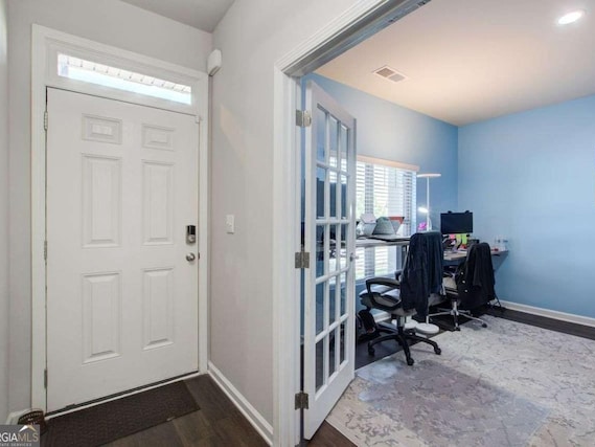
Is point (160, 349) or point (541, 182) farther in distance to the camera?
point (541, 182)

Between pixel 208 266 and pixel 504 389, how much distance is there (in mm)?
2395

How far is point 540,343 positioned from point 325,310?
2.61 meters

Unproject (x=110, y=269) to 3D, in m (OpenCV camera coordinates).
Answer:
(-1.26, 0.31, 2.04)

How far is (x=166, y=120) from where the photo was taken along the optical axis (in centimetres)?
222

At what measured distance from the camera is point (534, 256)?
3882 millimetres

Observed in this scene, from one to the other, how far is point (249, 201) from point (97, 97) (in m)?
1.23

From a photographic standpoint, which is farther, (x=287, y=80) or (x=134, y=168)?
(x=134, y=168)

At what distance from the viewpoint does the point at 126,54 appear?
2.07 metres

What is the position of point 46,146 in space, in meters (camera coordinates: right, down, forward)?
(-1.51, -0.47, 1.85)

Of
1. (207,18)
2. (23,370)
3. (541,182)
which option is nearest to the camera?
(23,370)

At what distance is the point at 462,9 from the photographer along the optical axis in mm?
2012

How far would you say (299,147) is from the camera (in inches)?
60.9

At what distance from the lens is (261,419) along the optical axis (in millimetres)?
1697

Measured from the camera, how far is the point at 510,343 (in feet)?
9.56

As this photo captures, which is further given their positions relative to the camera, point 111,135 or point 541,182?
point 541,182

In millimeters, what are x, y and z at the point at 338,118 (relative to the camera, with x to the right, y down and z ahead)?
(275, -696, 1966)

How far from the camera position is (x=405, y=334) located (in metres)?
2.80

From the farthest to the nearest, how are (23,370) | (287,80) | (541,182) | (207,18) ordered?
(541,182), (207,18), (23,370), (287,80)

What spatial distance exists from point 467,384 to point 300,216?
1.88 m

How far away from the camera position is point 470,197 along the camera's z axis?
15.0 feet

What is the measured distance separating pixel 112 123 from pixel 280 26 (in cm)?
130

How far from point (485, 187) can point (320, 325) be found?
3.90 m
